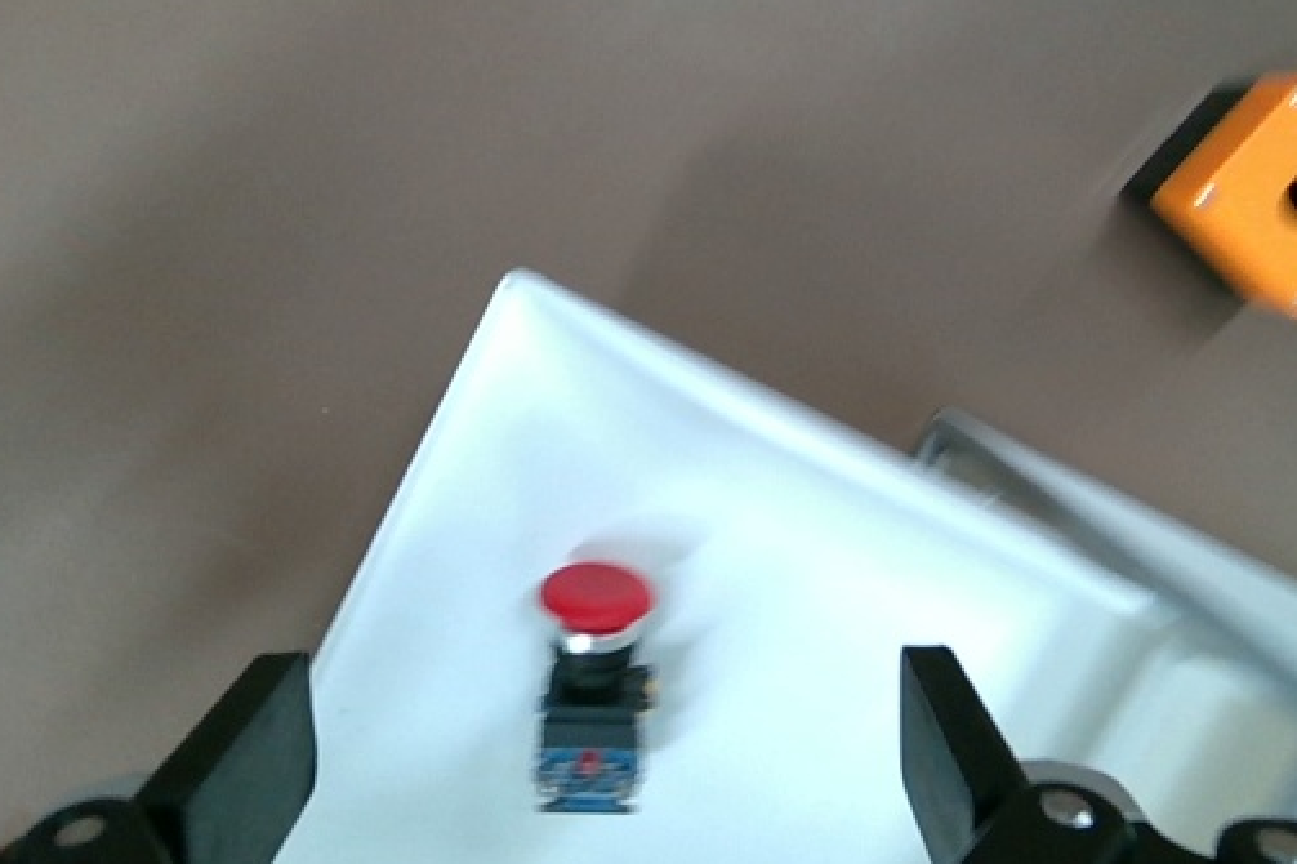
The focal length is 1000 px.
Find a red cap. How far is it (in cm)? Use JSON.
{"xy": [599, 597], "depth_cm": 33.8}
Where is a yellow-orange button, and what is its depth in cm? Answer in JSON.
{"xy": [1293, 184], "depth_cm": 43.8}
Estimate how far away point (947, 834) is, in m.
0.121
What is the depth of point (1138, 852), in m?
0.100
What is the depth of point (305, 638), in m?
0.512
